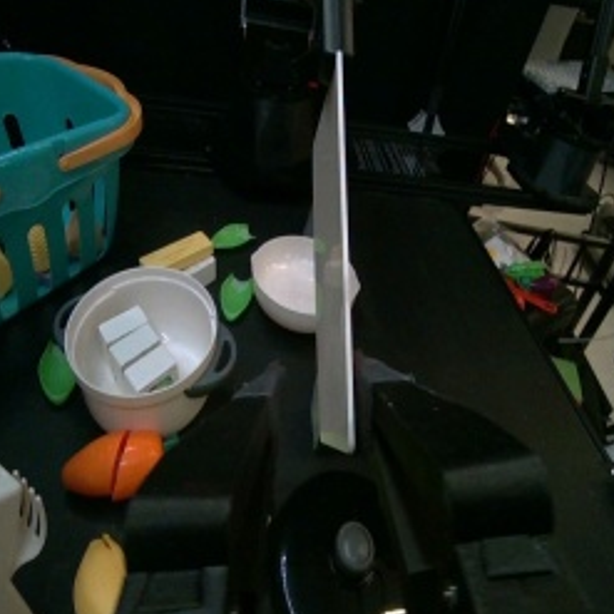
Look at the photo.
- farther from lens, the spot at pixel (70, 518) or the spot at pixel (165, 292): spot at pixel (165, 292)
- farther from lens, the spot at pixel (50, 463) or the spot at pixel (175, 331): spot at pixel (175, 331)
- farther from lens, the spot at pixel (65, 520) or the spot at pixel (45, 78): spot at pixel (45, 78)
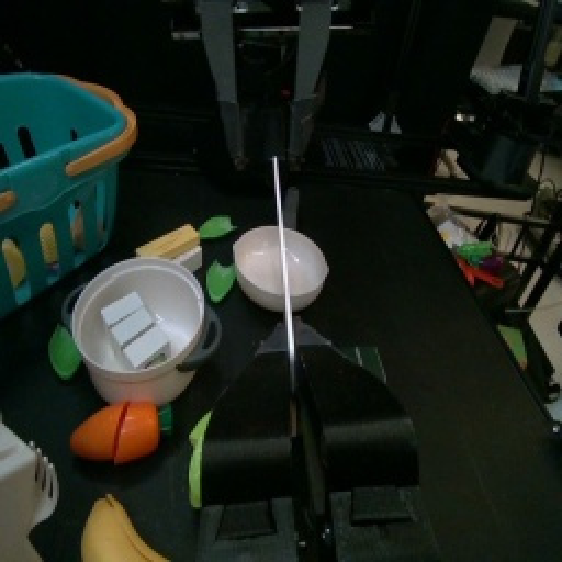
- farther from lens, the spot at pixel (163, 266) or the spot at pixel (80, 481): spot at pixel (163, 266)
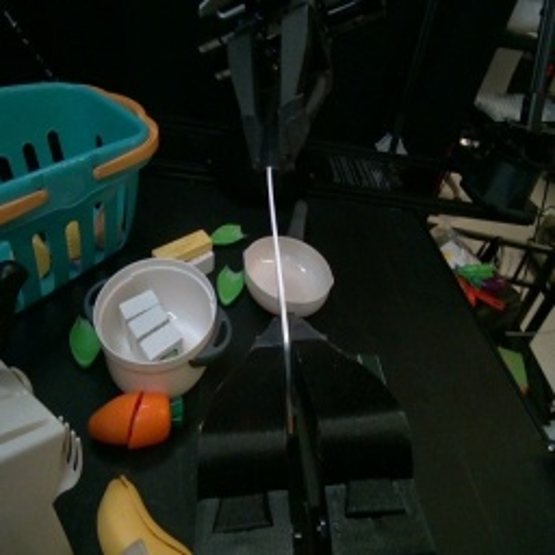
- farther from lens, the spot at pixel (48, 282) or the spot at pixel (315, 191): spot at pixel (315, 191)
